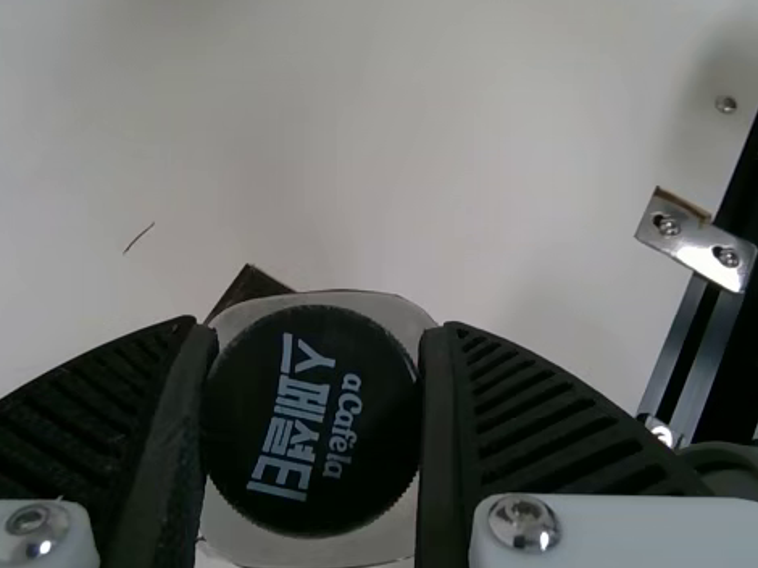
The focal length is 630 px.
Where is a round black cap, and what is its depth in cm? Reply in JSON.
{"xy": [313, 392], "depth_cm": 10.7}
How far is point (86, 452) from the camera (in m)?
0.085
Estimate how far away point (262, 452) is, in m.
0.105
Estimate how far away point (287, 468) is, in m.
0.104
